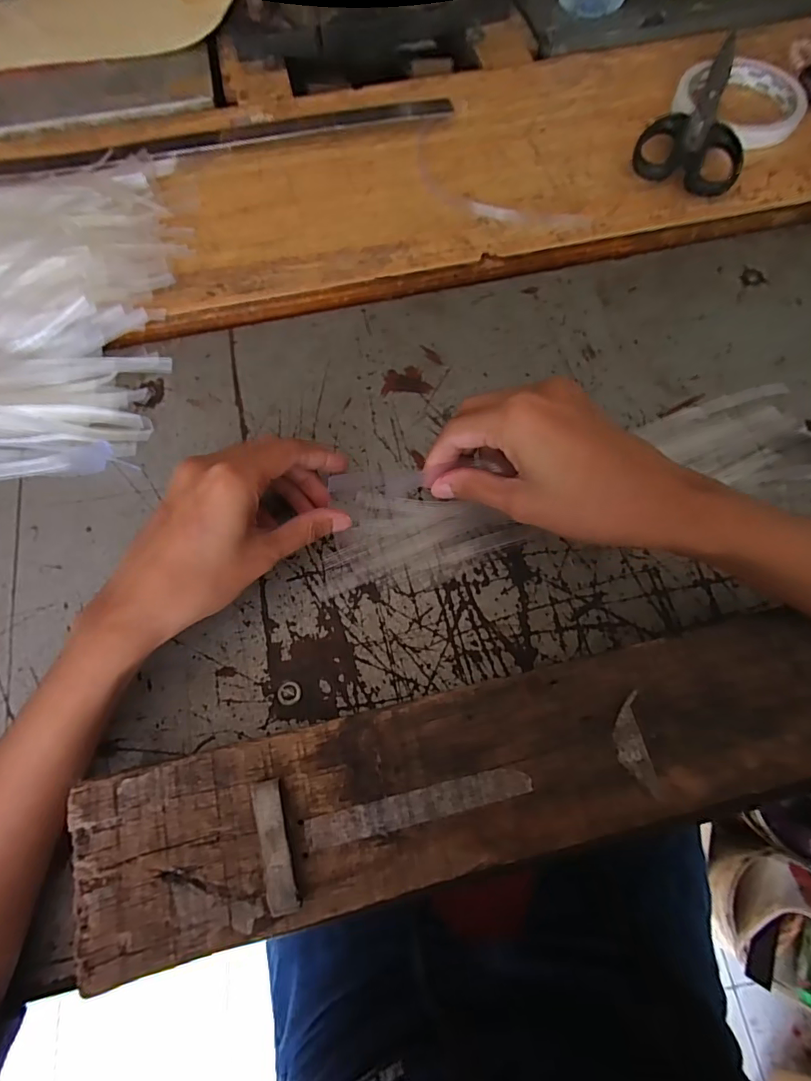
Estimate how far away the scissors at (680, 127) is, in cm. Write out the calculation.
Edge pixels: (736, 46), (631, 165)
Real span across the line of sight ≈ 12.4 cm
Apparent span = √((736 − 631)² + (165 − 46)²) = 159 px
Focal length ≈ 500 px
Distance = focal length × real span / apparent span = 500 × 12.4 / 159 = 39.0 cm
